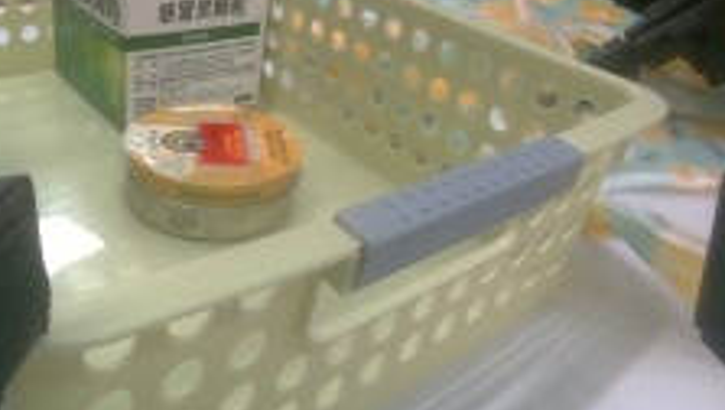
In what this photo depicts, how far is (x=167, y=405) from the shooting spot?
0.136 meters

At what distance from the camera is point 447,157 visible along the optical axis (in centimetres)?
29.0

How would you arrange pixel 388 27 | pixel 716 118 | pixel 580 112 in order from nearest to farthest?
1. pixel 580 112
2. pixel 388 27
3. pixel 716 118

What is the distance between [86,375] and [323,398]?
0.247 feet

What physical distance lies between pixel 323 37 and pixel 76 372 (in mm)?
236

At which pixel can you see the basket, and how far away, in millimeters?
[453, 206], 150 millimeters

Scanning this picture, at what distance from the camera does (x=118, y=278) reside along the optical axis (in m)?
0.234

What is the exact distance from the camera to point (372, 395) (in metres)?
0.199

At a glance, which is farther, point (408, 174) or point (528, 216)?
point (408, 174)

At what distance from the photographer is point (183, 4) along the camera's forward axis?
0.984 ft

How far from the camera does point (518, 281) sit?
232 millimetres

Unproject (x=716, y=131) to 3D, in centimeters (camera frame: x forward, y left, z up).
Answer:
(43.6, -20.9, 4.4)

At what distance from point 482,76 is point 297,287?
0.156 m

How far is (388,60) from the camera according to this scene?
0.302 m

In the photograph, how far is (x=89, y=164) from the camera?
29.1 centimetres

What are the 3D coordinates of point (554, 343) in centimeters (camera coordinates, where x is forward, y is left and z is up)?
(24.9, -6.4, -4.6)

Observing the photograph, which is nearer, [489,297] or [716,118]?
[489,297]

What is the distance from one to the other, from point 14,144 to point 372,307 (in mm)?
201
